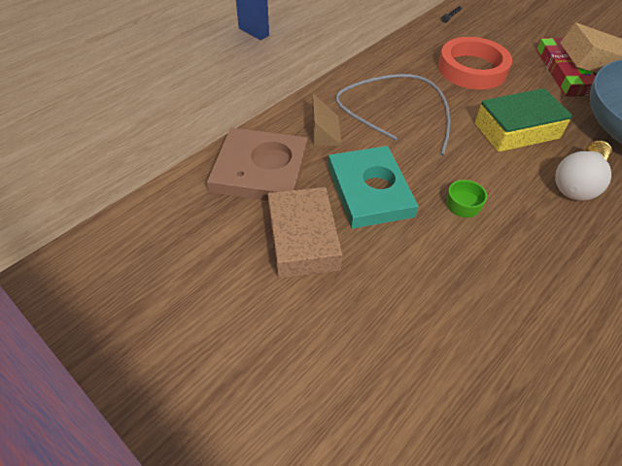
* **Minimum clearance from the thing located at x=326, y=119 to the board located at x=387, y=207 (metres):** 0.033
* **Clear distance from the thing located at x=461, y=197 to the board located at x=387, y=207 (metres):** 0.040
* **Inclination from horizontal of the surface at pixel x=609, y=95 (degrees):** 37
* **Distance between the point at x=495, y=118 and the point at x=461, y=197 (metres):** 0.125
